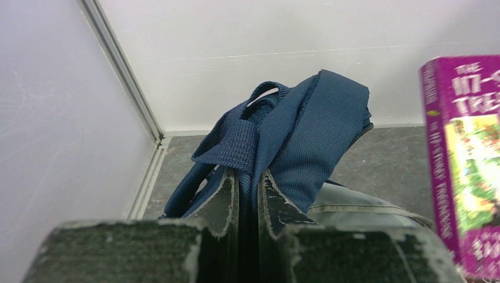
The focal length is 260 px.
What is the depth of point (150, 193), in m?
0.665
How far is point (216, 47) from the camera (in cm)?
62.9
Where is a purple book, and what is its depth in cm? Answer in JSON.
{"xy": [460, 79], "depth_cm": 24.1}
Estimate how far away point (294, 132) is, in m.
0.144
